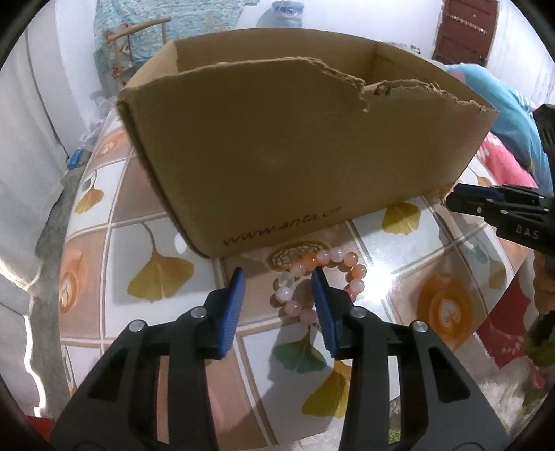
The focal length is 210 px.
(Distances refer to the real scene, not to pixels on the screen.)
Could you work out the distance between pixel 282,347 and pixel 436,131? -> Roughly 16.0 centimetres
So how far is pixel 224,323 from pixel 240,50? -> Roughly 27.7 centimetres
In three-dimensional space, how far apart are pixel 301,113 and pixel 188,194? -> Roughly 5.4 centimetres
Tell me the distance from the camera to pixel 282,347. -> Roughly 10.5 centimetres
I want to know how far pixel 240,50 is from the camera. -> Roughly 19.5 centimetres
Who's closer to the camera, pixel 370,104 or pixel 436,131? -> Pixel 370,104
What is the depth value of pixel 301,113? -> Roughly 6.7 centimetres
